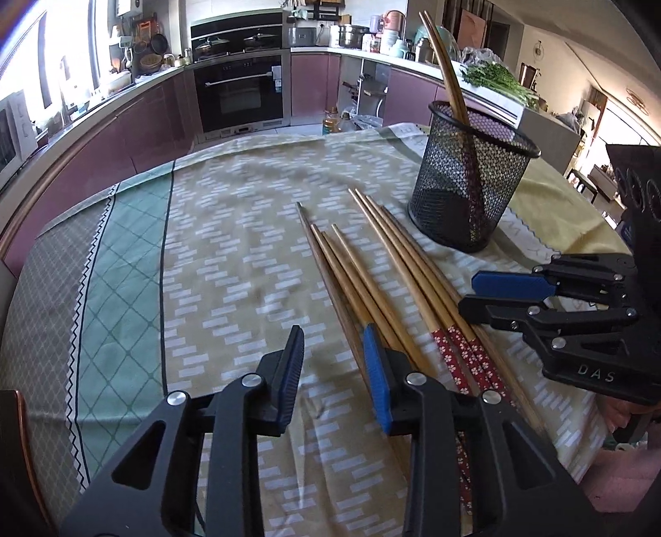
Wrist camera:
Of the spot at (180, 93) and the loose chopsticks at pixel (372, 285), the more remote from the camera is the spot at (180, 93).
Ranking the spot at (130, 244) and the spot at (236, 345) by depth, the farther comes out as the spot at (130, 244).
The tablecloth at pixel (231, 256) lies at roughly 17cm from the camera.
